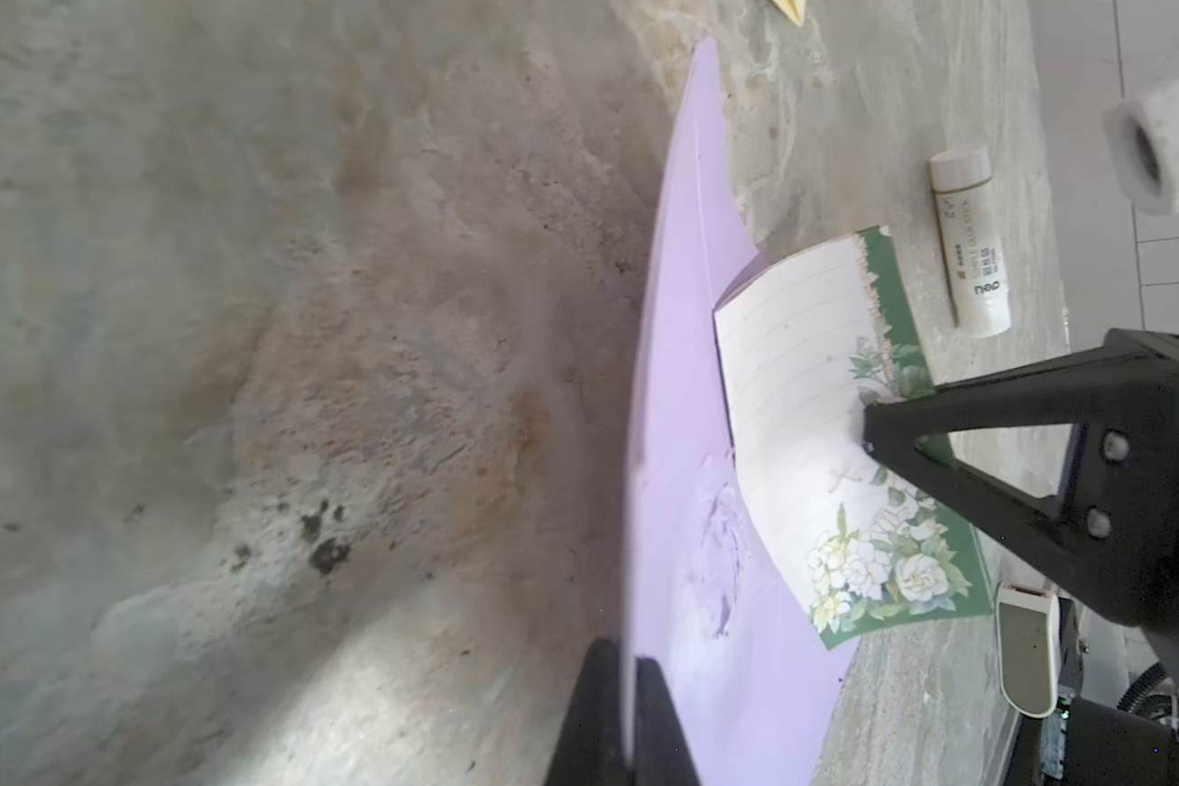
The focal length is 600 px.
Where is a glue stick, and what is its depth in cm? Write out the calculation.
Pixel: (957, 168)
Edges: (957, 150), (984, 336)
Span in the image = √((984 - 957)² + (336 - 150)²) = 188 px
Actual span ≈ 9.4 cm
Depth = focal length · actual span / span in the image = 600 · 9.4 / 188 = 30.0 cm
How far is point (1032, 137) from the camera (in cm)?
47.7
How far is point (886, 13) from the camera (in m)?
0.283
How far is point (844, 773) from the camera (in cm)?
23.1
